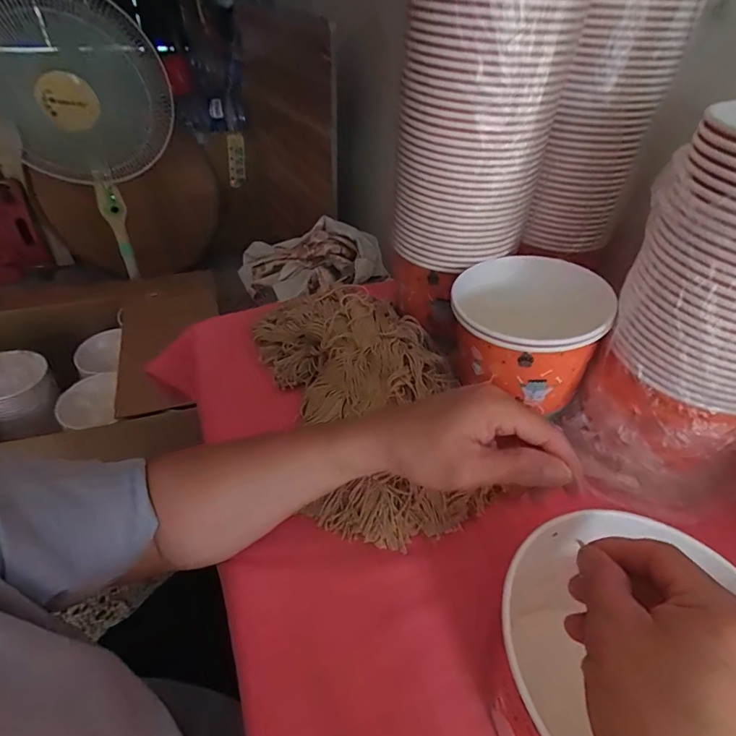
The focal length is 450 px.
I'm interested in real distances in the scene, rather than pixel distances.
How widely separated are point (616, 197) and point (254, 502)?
534 millimetres

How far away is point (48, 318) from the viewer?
43.19 inches

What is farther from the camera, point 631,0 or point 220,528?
point 631,0

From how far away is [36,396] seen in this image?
0.922m

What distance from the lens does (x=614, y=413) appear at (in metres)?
0.446

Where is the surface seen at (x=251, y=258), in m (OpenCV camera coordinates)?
(-0.292, -0.276, 1.140)

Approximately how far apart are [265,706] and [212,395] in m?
0.454

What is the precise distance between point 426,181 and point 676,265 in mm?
249

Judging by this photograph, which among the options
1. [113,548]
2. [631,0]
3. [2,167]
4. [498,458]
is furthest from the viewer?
[2,167]

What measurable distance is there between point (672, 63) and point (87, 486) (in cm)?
66.8

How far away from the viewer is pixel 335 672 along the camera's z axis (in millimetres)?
360

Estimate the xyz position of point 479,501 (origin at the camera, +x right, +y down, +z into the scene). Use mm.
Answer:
(111, 132, 448)

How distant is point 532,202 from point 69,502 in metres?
0.549

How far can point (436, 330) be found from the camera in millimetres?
592

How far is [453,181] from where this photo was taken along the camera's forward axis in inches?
18.71

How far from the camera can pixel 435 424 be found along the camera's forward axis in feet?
1.022

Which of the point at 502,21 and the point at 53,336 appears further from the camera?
the point at 53,336

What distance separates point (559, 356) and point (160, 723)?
17.34 inches

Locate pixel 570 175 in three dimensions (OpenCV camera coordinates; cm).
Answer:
(23.5, -22.3, 52.3)

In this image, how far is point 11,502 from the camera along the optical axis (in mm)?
293

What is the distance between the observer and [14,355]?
93.0 cm

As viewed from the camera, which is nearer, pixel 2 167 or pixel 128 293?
pixel 128 293

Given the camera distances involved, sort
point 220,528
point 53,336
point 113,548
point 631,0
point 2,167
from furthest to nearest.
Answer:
1. point 2,167
2. point 53,336
3. point 631,0
4. point 220,528
5. point 113,548
